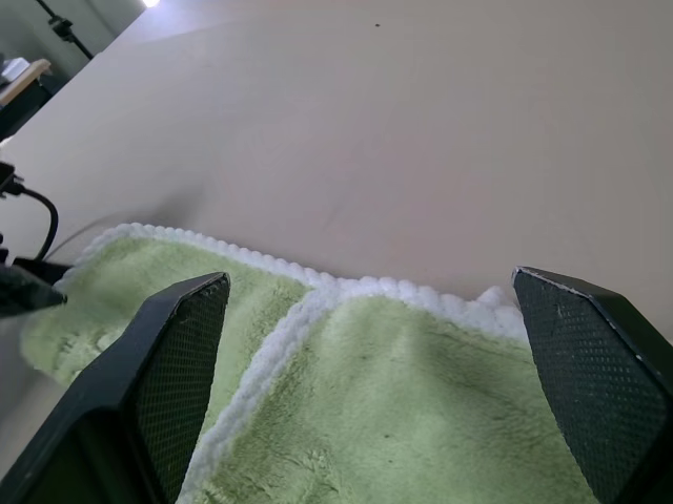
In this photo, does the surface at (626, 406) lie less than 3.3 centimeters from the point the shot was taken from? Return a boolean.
false
